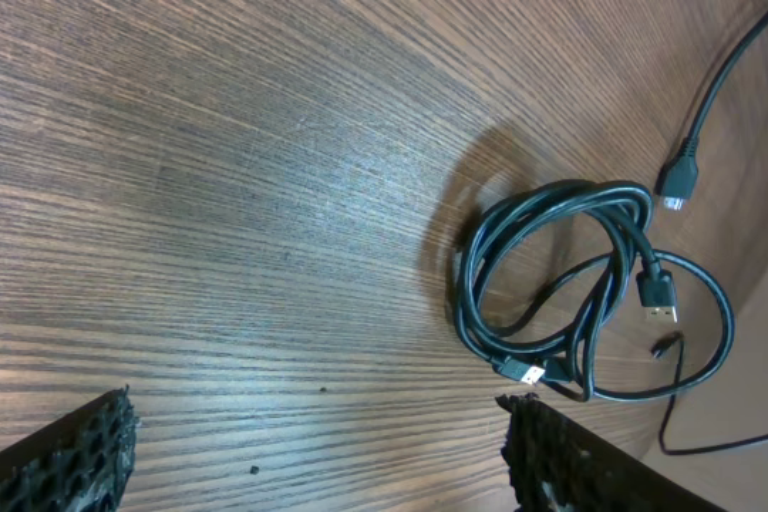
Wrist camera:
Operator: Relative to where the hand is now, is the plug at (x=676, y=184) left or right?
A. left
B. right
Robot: B.
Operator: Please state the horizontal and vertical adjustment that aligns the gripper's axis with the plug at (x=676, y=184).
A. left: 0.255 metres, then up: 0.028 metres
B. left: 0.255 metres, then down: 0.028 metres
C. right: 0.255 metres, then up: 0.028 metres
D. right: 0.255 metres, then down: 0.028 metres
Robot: D.
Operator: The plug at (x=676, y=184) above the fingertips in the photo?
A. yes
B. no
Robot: A.
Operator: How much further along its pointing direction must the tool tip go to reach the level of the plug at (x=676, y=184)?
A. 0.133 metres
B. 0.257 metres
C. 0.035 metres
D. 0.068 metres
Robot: B.
